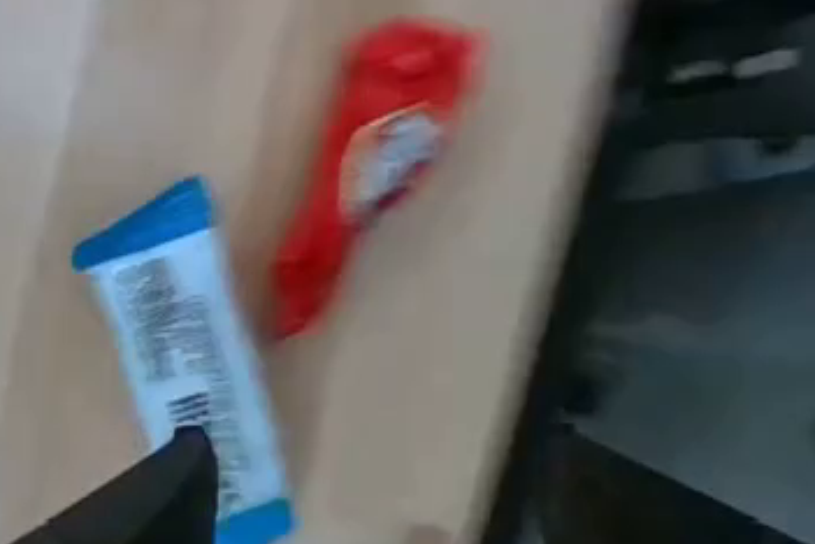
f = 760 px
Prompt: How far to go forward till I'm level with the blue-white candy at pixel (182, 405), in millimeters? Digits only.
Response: 69

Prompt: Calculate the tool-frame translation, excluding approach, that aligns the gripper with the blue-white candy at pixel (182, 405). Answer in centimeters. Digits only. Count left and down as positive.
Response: [4.2, 2.5]

